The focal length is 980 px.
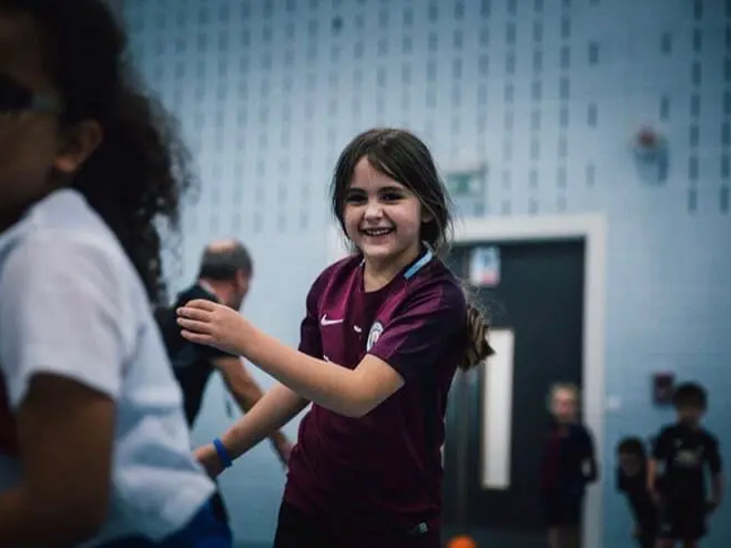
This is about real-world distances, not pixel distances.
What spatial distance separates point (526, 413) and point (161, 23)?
305 centimetres

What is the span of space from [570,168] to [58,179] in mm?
4511

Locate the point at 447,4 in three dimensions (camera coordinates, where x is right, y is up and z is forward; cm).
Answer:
(44, 145, 530)

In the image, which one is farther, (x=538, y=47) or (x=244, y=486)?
(x=538, y=47)

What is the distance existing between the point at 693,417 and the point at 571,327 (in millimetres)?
854

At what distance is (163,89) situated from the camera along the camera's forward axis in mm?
5702

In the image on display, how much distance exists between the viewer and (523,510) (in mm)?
5213

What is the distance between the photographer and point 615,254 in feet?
16.0

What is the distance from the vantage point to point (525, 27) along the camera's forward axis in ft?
16.8

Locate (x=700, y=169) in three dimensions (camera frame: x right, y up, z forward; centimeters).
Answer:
(162, 51, 477)

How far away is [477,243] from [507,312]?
0.40 meters

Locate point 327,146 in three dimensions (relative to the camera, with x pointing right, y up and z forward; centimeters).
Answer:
(-21, 70, 544)

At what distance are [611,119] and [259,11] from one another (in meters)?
2.10

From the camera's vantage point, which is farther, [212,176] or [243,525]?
[212,176]

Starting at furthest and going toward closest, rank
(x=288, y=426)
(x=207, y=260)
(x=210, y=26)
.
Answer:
(x=210, y=26)
(x=207, y=260)
(x=288, y=426)

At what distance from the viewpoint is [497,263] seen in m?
5.28

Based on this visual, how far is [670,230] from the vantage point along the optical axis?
4.79 meters

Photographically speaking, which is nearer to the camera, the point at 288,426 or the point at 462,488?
the point at 288,426

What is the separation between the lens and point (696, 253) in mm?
4734

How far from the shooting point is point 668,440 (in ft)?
14.7

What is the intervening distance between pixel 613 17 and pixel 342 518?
405 cm

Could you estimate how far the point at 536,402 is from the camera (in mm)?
5151

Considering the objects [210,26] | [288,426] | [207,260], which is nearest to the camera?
[288,426]
